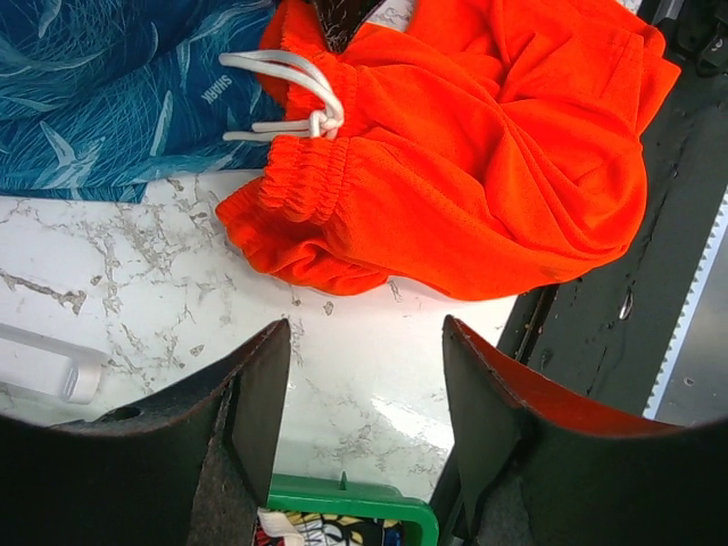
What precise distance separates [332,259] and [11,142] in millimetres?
229

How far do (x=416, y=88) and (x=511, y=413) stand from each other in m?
0.284

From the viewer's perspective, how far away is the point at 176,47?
31.7cm

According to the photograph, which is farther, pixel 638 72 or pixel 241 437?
pixel 638 72

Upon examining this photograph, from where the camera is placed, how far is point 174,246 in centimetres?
33.6

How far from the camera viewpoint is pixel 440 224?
289 millimetres

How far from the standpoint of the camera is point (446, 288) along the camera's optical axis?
1.074ft

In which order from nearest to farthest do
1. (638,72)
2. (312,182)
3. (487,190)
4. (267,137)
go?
1. (312,182)
2. (267,137)
3. (487,190)
4. (638,72)

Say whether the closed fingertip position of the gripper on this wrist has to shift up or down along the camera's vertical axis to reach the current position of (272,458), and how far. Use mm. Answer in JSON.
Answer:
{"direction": "down", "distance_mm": 33}

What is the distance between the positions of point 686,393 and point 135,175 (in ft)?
1.603

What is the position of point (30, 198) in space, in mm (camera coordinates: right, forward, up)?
(-250, 323, 56)

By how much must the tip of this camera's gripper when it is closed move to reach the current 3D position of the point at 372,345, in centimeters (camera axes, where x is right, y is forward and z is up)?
(0.3, 20.5, -3.7)

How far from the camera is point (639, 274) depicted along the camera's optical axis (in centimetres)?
38.3

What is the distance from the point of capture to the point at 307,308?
0.348 m

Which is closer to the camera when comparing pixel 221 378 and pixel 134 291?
pixel 221 378

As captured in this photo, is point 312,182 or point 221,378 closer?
point 221,378

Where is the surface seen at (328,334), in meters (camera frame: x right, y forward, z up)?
(-0.033, 0.350, -0.047)

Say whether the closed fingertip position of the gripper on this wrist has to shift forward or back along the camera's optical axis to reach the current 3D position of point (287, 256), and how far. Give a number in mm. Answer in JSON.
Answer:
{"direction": "forward", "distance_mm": 154}

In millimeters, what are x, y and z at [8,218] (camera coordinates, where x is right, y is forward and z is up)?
(-264, 321, 41)

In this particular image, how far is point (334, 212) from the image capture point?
0.887ft

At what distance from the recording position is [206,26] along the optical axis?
0.317m

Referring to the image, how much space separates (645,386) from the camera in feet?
1.250

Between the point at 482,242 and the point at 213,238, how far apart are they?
7.88 inches

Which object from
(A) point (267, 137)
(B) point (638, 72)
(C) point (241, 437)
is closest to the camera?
(C) point (241, 437)

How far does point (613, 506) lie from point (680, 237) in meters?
0.422

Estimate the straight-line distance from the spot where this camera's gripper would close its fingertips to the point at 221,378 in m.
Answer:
0.062

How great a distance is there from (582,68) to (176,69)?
1.013 feet
